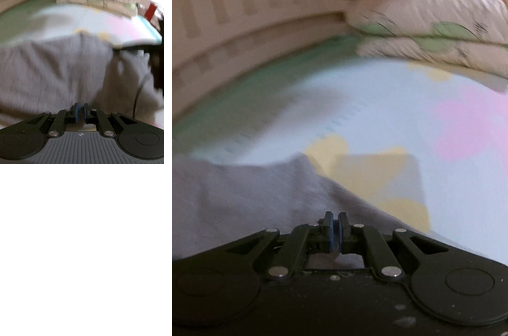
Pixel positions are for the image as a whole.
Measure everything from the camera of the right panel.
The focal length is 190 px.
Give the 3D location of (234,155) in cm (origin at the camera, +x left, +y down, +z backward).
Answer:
(20.3, -2.5, -32.9)

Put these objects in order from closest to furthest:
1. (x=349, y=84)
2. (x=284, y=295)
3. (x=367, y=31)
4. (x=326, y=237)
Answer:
(x=284, y=295) → (x=326, y=237) → (x=349, y=84) → (x=367, y=31)

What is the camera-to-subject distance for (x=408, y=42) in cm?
49.2

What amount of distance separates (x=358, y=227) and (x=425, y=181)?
143 mm

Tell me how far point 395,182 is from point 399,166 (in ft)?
0.084

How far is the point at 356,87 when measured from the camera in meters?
0.422

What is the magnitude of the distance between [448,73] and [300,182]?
475 millimetres

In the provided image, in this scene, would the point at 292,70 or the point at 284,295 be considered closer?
the point at 284,295

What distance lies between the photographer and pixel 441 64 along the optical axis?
18.11 inches

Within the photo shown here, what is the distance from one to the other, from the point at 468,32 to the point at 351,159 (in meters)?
0.498

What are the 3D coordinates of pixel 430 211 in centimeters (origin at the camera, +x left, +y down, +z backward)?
(-9.3, 4.4, -17.9)

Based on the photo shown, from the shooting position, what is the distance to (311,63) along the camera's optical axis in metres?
0.663

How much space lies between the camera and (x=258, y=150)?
1.064ft

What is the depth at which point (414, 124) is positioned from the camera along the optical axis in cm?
28.3

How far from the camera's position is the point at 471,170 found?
0.199 metres

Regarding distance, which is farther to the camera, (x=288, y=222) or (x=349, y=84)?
(x=349, y=84)

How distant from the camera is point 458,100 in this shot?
0.313 m
